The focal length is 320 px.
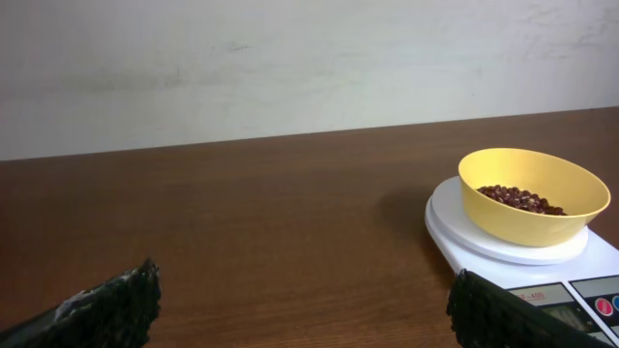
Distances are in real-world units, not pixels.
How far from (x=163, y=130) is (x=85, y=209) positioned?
212mm

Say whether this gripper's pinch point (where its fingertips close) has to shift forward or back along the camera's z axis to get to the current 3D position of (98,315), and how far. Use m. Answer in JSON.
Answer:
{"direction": "back", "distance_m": 0.027}

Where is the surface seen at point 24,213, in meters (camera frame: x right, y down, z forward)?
(-0.403, 0.055, 0.439)

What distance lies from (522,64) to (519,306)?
0.69 m

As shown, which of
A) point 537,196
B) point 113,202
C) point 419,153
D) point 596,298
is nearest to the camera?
point 596,298

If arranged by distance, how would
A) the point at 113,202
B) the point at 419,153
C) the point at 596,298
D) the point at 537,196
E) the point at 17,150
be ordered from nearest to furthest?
the point at 596,298, the point at 537,196, the point at 113,202, the point at 419,153, the point at 17,150

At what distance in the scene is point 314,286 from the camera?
303 mm

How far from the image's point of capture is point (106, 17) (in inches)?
19.58

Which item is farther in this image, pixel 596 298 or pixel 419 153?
pixel 419 153

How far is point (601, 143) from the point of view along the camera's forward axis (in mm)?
529

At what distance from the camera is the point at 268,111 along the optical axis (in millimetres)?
600

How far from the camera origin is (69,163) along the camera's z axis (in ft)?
1.86

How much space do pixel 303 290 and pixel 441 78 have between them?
49.5 cm

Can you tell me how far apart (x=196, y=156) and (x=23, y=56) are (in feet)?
1.04

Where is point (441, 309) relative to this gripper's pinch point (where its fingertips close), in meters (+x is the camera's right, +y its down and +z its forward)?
(0.116, 0.085, 0.179)

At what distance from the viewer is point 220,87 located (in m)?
0.57

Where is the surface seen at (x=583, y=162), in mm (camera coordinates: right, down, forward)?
(420, -18, 477)

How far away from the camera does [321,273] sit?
0.32 m

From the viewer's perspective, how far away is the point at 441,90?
0.61m

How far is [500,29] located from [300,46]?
36.7 cm

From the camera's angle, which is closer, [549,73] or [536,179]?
[536,179]

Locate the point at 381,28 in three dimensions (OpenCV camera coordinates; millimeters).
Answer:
(125, -255, 546)

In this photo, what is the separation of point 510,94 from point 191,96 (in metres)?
0.62

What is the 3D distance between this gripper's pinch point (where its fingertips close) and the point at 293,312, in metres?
0.21

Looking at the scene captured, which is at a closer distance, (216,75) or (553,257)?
(553,257)

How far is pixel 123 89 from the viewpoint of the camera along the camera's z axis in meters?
0.55

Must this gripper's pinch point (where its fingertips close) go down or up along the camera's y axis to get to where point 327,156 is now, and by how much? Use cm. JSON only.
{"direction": "up", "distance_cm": 6.5}
